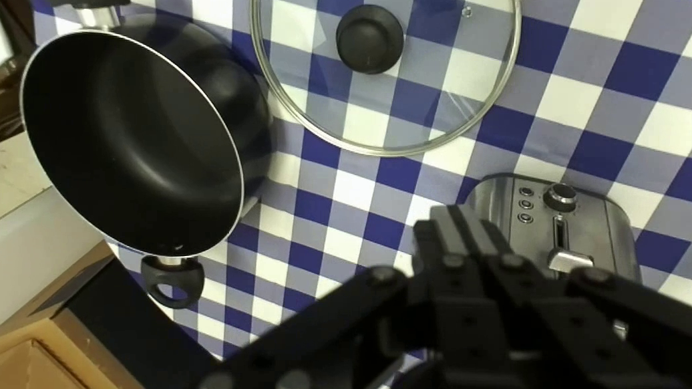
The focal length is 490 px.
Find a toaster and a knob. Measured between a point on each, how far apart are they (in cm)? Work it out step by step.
Toaster: pixel (563, 224), depth ≈ 41.2 cm
Knob: pixel (560, 194), depth ≈ 42.6 cm
Gap in the image plane ≈ 2.5 cm
Depth gap = 42.6 - 41.2 = 1.4 cm
Distance = √(gap in the image plane² + depth gap²) = √(2.5² + 1.4²) = 2.9 cm
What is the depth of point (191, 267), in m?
0.56
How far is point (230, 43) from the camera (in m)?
0.51
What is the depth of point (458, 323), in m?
0.10
